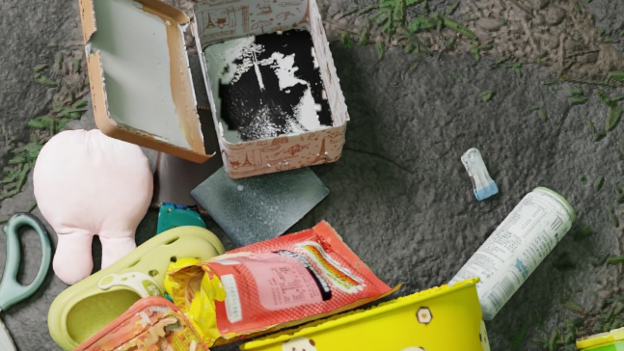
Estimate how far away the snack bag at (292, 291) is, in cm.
85.1
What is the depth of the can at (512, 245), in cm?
92.7
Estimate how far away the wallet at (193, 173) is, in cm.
93.9
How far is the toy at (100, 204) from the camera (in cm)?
90.4
